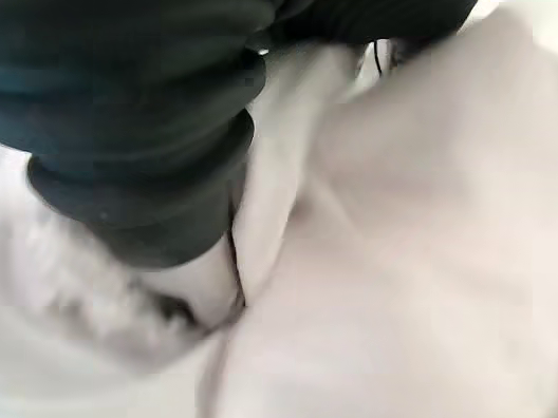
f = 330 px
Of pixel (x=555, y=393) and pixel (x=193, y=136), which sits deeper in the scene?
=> pixel (x=555, y=393)
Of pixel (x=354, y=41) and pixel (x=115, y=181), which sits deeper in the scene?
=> pixel (x=354, y=41)
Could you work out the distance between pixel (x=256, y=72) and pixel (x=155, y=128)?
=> approximately 2.2 centimetres
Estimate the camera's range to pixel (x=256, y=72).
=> approximately 6.6 centimetres
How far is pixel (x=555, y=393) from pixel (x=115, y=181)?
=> approximately 13.8 centimetres
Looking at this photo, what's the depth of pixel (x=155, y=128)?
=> approximately 5.7 centimetres
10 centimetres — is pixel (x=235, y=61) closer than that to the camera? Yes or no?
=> yes
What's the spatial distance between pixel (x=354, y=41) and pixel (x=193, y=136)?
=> approximately 6.8 centimetres
